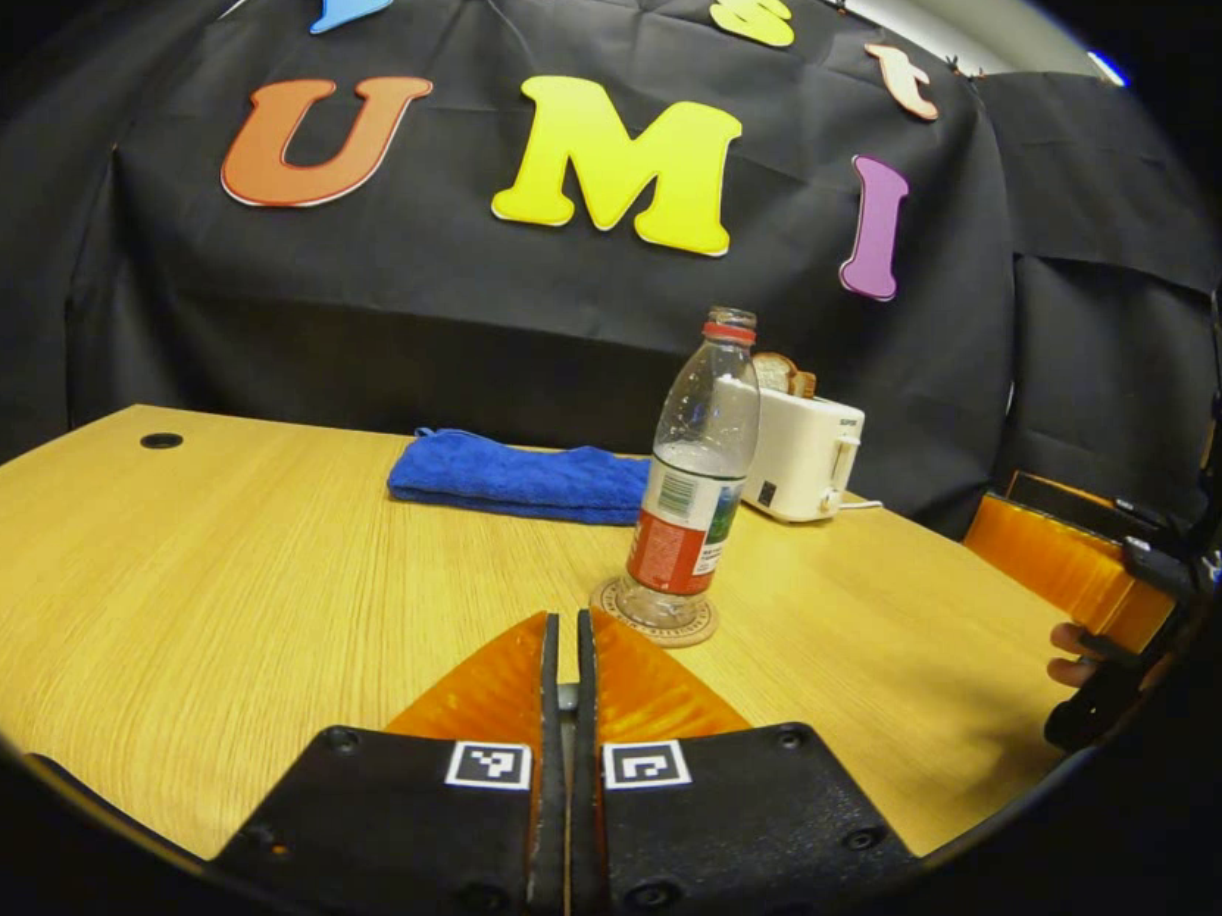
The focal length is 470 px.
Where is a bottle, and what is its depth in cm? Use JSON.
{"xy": [712, 408], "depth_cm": 22.7}
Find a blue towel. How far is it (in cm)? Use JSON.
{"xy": [463, 471], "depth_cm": 41.6}
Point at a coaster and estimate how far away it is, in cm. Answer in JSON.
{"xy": [672, 635], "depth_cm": 25.0}
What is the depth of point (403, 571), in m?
0.28
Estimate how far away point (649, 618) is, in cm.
25.6
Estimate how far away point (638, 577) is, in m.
0.26
